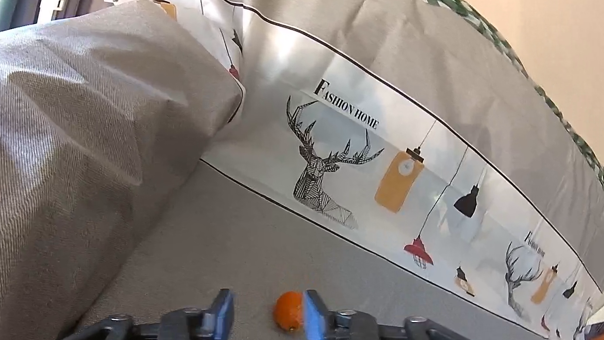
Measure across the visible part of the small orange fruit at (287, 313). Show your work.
Physical size ≈ 4.0 cm
Opposite edges: (287, 331), (288, 291)
Size in the image = √((288 - 287)² + (331 - 291)²) = 40 px
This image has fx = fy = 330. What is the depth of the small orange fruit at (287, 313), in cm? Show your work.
Depth = focal length · physical size / size in the image = 330 · 4.0 / 40 = 33.0 cm
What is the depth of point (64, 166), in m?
0.129
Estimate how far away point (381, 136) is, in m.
0.538
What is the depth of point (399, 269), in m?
0.505
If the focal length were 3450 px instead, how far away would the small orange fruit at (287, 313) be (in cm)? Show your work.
Depth = focal length · physical size / size in the image = 3450 · 4.0 / 40 = 345.0 cm
